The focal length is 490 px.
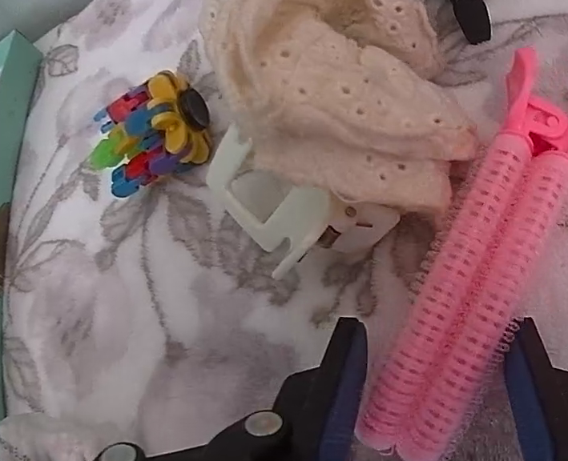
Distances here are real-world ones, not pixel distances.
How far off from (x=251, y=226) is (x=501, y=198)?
0.249 feet

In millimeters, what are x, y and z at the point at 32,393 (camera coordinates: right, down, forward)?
(-125, 76, 205)

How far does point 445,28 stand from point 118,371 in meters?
0.179

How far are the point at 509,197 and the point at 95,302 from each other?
0.168m

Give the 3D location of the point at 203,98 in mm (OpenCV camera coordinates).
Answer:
(-37, -56, 210)

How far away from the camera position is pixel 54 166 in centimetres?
25.3

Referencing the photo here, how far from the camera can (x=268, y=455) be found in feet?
0.250

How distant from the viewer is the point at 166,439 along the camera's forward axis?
6.34 inches

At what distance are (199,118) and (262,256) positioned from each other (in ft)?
0.195

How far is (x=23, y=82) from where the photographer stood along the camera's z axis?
11.67 inches

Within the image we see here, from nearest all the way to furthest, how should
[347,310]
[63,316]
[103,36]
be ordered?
[347,310]
[63,316]
[103,36]

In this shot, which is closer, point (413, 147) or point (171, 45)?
point (413, 147)

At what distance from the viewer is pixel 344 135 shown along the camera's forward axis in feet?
0.323

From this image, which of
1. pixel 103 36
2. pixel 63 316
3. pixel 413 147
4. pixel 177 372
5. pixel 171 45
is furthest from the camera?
pixel 103 36

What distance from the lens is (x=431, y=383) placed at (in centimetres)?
10.8

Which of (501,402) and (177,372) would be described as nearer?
(501,402)

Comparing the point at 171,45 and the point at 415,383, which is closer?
the point at 415,383

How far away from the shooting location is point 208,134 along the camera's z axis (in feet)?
0.650

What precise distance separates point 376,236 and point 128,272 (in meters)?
0.106

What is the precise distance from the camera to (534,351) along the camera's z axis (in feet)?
0.303

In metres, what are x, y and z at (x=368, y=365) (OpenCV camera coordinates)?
(0.023, 0.038, 0.134)

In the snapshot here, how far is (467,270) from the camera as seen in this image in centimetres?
10.7

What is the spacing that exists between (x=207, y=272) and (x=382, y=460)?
0.087m
